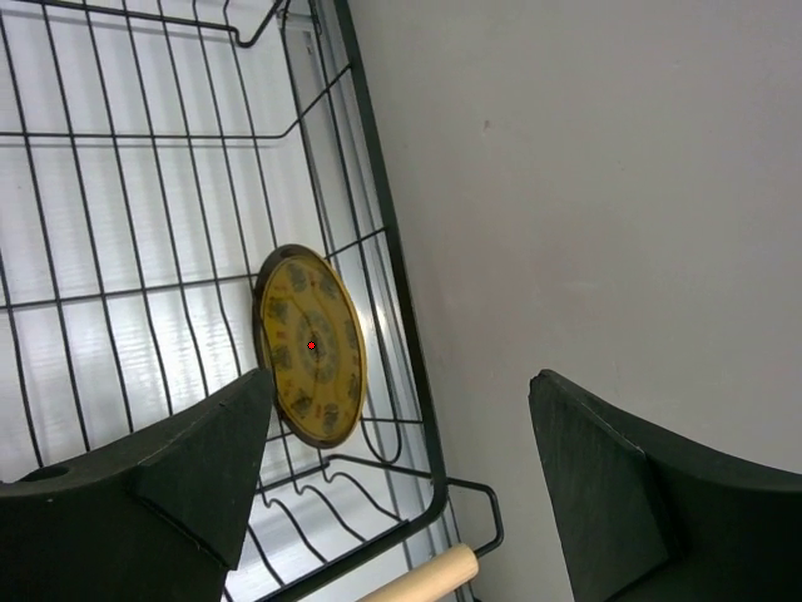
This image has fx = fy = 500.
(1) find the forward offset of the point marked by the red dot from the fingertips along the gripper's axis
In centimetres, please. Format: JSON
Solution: {"estimate_cm": 13.8}
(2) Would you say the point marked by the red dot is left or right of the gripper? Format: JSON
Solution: {"estimate": "left"}
